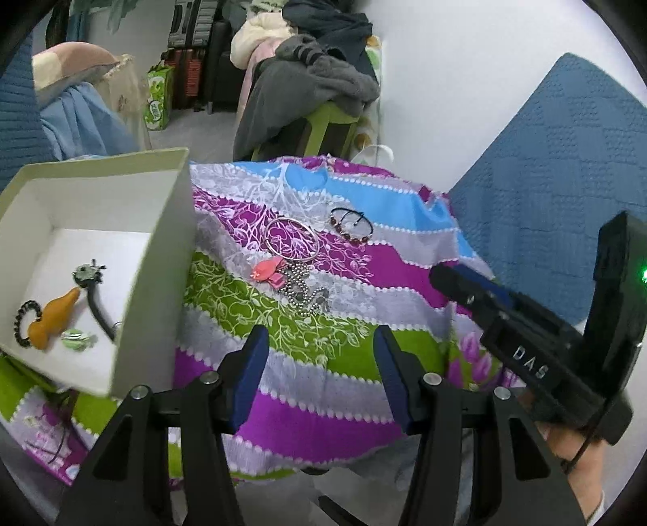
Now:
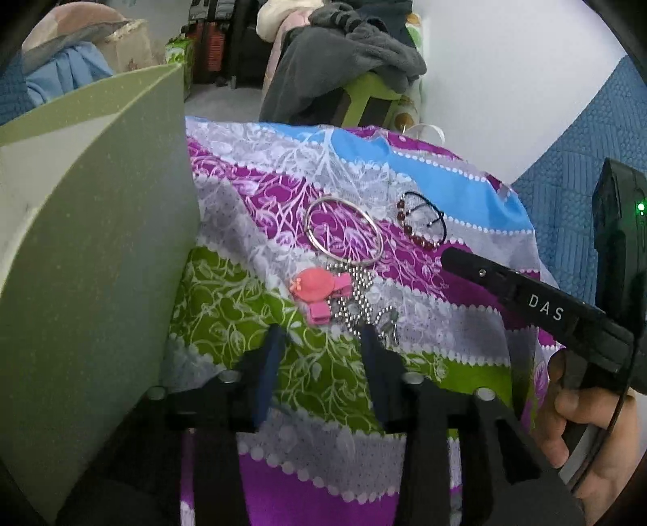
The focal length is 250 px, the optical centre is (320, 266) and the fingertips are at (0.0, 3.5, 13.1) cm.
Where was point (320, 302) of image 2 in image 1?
[273, 284]
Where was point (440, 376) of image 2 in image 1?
[363, 334]
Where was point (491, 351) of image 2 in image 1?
[410, 319]
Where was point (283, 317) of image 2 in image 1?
[249, 291]
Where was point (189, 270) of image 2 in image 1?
[193, 266]
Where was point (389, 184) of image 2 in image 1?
[326, 204]
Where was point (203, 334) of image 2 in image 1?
[204, 300]
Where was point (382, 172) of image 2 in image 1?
[321, 196]
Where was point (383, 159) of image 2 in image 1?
[322, 187]
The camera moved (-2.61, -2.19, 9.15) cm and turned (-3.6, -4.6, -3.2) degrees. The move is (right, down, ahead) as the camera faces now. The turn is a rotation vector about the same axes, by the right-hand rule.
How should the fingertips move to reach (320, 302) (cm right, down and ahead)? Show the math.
In image 1: (273, 284)
Lens distortion: small
With the camera's turn undone = (273, 284) rotated by (3.6, 4.6, 3.2) degrees = (293, 266)
Disparity in y = 266 − 302 = -36 px
Pixels from centre = 266 − 266 = 0 px
Depth = (focal length × move down − pixels from centre × move ahead) ÷ disparity = (250 × (-2.19) − 0 × 9.15) ÷ (-36) = (-547.5 − 0) ÷ (-36) = -547.5 ÷ (-36) = 15.2 cm
Right of the camera = (x − centre x) × depth ÷ focal length = (320 − 320) × 15.2 ÷ 250 = 0.0 cm
Down from the camera = (y − centre y) × depth ÷ focal length = (302 − 266) × 15.2 ÷ 250 = 2.2 cm
Offset = (right, down, depth) − fingertips = (0.0, 2.2, 15.2) − (0.0, 3.5, 13.1) = (0.0, -1.3, 2.1) cm
Between the fingers? no
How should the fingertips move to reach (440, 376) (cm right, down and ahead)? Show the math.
In image 1: (363, 334)
Lens distortion: too large to triangulate
Depth ≈ 14.9 cm
Right of the camera ≈ 8.4 cm
Down from the camera ≈ 7.7 cm
Offset = (right, down, depth) − fingertips = (8.4, 7.7, 14.9) − (0.0, 3.5, 13.1) = (8.4, 4.2, 1.8) cm
Between the fingers? no
